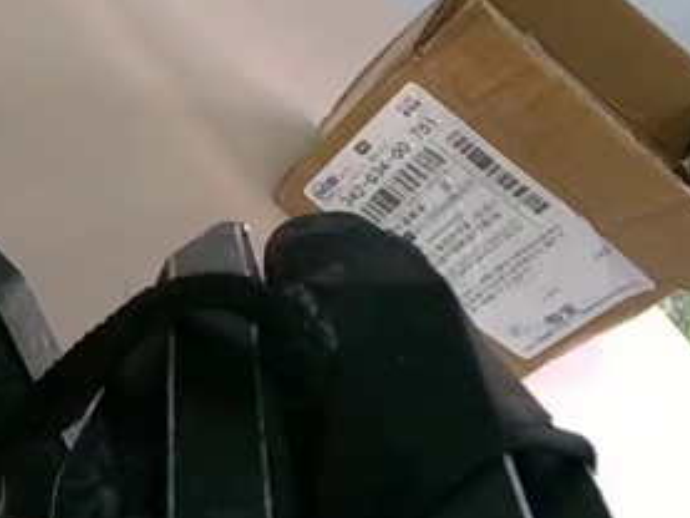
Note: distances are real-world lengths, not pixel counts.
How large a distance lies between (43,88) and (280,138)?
0.111 m

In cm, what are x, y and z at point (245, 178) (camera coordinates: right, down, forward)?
(-3.9, -3.2, 38.5)

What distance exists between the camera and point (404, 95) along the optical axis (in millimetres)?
335

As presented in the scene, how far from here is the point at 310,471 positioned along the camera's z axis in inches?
2.62

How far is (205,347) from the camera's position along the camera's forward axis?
70mm

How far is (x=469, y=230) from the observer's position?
35.5 centimetres

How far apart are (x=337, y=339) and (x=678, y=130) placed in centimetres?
35.9

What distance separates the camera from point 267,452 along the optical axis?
64 mm

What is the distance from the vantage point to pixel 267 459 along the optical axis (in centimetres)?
6.3

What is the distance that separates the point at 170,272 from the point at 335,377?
0.063 feet

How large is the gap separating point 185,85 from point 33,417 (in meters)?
0.320

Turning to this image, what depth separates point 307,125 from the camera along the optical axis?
430 mm

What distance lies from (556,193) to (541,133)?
22 mm

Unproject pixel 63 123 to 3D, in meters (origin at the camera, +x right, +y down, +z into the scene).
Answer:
(-0.098, -0.047, 0.333)

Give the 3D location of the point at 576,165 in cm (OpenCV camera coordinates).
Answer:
(7.3, -3.1, 33.4)

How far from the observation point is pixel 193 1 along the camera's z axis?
1.429 ft

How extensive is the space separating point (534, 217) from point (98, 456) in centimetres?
29.7

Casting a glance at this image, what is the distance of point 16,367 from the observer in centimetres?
9.8
